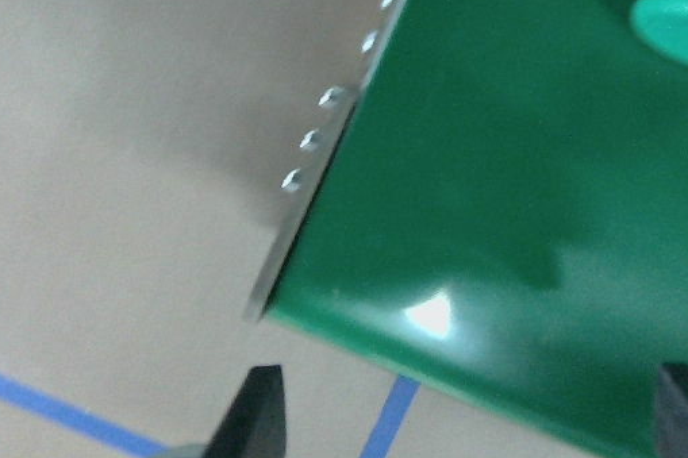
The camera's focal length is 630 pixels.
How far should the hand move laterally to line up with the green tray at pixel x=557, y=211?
2.8cm to the right
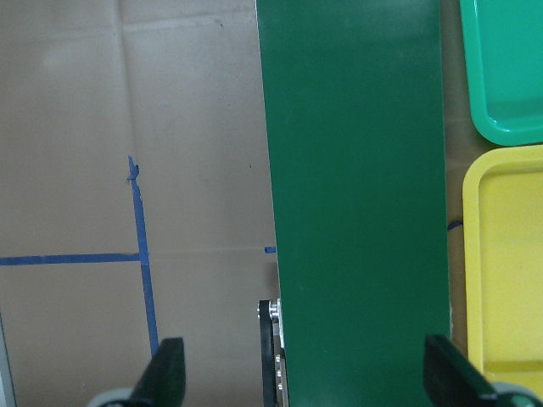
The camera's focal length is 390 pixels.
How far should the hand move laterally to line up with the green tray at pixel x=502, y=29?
20.8cm to the right
